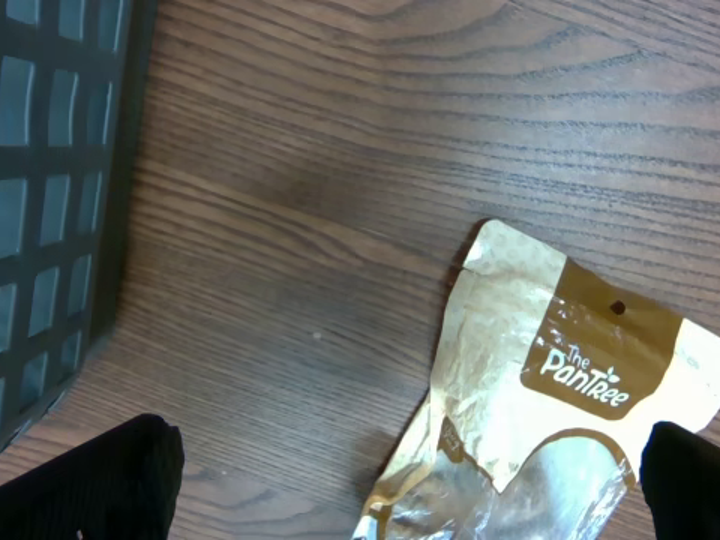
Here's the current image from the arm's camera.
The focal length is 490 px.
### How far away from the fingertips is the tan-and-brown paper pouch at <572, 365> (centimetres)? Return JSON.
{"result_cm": 15.3}

